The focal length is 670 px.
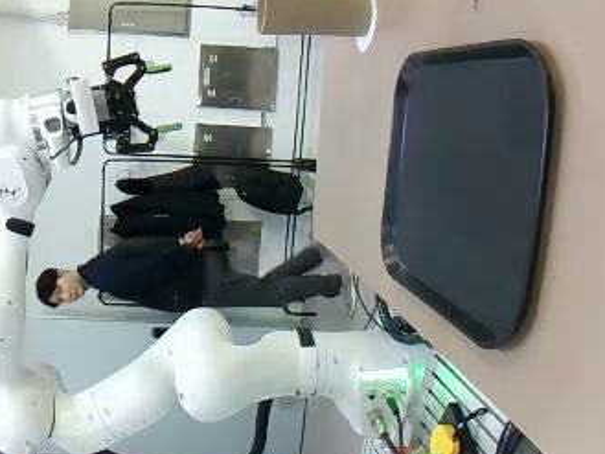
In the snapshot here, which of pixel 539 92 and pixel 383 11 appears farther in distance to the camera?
pixel 383 11

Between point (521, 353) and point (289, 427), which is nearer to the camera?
point (521, 353)

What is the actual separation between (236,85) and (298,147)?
0.585 meters

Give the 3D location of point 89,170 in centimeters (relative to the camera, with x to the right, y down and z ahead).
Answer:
(-136.7, -38.7, 415.6)

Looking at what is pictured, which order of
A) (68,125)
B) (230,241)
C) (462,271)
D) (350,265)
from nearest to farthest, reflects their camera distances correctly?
(462,271)
(68,125)
(350,265)
(230,241)

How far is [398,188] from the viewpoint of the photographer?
2.671 ft

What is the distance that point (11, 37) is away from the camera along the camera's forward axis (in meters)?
3.982

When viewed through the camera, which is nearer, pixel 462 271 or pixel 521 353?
pixel 521 353

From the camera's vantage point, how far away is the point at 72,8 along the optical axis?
158.64 inches

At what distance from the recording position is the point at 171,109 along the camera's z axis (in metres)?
4.267

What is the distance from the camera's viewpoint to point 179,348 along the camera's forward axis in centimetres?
99.1

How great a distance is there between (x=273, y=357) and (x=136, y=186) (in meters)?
3.287

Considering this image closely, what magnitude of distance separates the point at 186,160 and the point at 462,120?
149.32 inches

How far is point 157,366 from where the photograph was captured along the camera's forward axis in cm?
100.6

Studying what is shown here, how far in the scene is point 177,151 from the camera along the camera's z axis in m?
4.315

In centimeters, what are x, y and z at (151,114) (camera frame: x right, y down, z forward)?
(-96.9, -74.6, 425.2)

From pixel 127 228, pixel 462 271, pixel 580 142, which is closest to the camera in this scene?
pixel 580 142

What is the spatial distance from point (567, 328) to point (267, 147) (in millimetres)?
4011

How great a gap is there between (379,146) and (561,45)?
16.79 inches

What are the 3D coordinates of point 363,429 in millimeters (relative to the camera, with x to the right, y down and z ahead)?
(109, 341, 1098)

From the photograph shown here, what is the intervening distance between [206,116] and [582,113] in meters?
3.985

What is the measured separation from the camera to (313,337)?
1072 millimetres

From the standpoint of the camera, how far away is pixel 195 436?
170.70 inches
